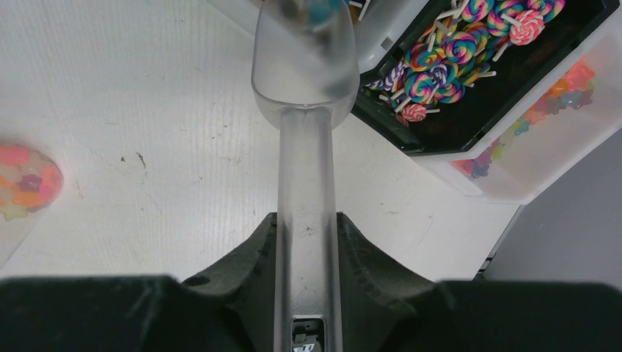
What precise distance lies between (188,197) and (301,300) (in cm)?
25.2

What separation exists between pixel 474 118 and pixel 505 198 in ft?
0.40

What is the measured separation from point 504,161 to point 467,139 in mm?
125

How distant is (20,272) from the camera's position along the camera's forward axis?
34.3 centimetres

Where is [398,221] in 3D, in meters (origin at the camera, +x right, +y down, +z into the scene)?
(0.116, 0.056, 0.420)

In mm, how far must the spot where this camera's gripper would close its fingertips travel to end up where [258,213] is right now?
225

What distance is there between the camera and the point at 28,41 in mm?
233

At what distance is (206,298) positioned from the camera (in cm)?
4.4

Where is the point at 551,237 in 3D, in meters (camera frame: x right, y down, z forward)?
(0.370, 0.091, 0.483)

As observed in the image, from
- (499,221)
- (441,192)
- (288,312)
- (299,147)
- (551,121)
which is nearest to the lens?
(288,312)

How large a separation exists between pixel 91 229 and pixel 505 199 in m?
0.44

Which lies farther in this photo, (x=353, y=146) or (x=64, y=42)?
(x=353, y=146)

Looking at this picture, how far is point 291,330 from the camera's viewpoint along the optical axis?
0.11 m

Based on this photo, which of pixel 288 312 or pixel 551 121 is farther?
pixel 551 121

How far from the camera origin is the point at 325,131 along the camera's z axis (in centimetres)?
14.7

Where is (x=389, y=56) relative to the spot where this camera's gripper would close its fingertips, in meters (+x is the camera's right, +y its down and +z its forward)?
(0.053, -0.099, 0.061)

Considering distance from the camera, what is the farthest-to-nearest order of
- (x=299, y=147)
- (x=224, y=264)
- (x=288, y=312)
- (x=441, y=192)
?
(x=441, y=192) → (x=299, y=147) → (x=288, y=312) → (x=224, y=264)

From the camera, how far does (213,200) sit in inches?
13.50

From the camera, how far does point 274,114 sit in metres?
0.16

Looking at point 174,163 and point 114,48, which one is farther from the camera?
point 174,163

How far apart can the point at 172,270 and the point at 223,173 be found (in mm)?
155

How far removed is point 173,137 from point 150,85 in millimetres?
50

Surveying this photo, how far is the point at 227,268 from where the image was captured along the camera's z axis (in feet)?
0.26

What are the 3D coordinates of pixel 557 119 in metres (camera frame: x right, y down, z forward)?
(0.259, -0.062, 0.331)

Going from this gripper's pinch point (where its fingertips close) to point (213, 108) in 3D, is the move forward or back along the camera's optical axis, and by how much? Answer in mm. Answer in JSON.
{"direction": "forward", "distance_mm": 138}

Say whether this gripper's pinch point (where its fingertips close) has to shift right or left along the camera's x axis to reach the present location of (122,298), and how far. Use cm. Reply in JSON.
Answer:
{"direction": "left", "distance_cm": 1.8}

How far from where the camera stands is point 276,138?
31.7cm
